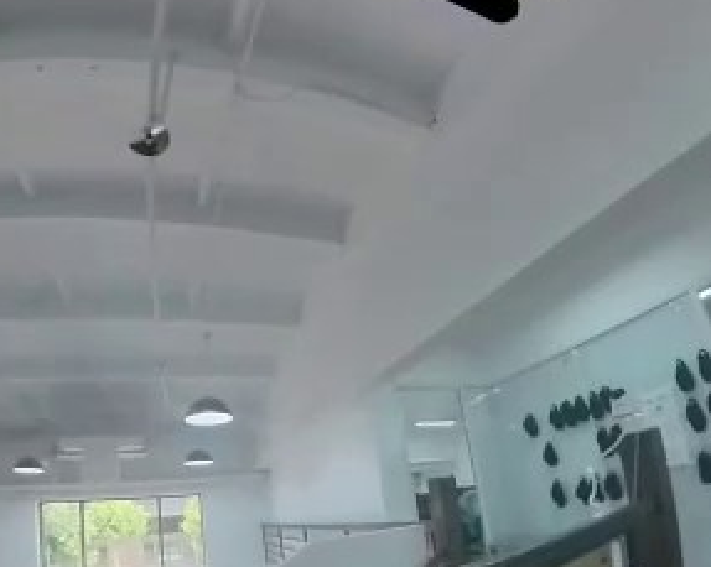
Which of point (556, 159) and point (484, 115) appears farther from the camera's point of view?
point (484, 115)

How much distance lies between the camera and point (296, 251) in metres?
3.91

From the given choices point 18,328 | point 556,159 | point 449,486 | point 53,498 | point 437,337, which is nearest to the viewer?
point 556,159

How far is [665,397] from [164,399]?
19.958 feet

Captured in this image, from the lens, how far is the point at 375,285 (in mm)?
3145

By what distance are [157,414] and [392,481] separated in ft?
14.25

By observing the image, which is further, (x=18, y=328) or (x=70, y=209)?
(x=18, y=328)

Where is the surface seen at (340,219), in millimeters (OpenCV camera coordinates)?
(-138, -617, 3710)

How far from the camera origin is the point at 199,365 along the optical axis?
502.4 centimetres

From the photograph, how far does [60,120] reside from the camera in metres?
2.21

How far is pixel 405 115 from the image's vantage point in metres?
2.56

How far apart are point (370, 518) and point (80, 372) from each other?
4327 millimetres

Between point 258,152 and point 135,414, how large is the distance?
4.76 metres

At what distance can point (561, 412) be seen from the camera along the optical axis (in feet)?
10.83

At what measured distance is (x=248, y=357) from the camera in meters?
5.38

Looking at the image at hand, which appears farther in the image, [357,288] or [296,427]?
[296,427]

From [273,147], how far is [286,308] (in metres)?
2.29

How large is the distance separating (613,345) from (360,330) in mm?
2290

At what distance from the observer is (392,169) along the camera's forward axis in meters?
3.15

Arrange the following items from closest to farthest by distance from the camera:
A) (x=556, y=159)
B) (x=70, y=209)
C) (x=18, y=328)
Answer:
1. (x=556, y=159)
2. (x=70, y=209)
3. (x=18, y=328)

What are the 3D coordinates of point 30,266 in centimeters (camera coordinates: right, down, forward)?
(-318.0, -41.0, 312.8)

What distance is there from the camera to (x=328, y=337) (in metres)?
3.91

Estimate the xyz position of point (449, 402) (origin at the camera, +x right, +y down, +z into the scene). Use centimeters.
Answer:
(112.5, 134.3, 416.8)
